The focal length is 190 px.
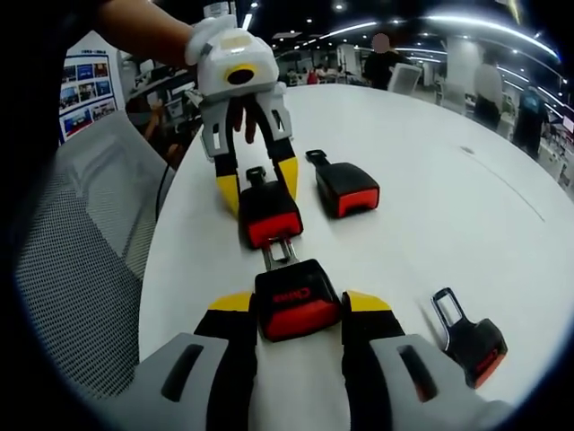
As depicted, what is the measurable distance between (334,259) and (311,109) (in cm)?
58.5

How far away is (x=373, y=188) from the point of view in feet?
0.556

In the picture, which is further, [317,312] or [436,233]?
[436,233]

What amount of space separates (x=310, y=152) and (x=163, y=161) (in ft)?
0.940

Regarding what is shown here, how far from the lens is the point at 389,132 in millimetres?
357

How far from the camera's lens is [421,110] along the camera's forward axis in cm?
55.9

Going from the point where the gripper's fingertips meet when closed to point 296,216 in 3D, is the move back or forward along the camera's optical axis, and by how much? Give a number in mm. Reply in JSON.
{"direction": "forward", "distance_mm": 34}

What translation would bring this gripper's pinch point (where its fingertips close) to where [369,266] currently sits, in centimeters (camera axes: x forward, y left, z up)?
(1.5, -5.9, 1.9)

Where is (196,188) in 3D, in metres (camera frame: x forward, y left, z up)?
(0.274, 0.152, 0.040)

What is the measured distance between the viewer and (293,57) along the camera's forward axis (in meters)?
3.688

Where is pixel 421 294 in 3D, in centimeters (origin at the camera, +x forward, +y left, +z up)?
(11.1, -10.0, -6.3)

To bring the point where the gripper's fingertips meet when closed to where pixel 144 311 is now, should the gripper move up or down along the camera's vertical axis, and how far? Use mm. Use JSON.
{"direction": "down", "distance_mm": 33}

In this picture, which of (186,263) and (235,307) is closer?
(235,307)

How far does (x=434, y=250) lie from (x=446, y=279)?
3.2 centimetres

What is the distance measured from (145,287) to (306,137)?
14.42 inches

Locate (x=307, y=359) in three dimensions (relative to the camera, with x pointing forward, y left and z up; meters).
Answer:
(0.095, -0.010, -0.093)

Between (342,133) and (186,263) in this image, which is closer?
(186,263)

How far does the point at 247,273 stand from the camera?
152 millimetres

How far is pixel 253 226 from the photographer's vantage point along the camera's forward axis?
153 mm

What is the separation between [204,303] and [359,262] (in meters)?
0.133

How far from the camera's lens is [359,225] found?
17.5cm

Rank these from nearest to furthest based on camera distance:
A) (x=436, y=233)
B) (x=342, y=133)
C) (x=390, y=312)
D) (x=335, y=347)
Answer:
1. (x=390, y=312)
2. (x=335, y=347)
3. (x=436, y=233)
4. (x=342, y=133)

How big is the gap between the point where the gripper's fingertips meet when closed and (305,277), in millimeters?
22

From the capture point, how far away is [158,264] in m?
0.167

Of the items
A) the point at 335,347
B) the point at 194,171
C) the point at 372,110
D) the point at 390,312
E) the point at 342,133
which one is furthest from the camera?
the point at 372,110

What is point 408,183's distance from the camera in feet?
0.701

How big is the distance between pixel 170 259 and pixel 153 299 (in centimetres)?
4.9
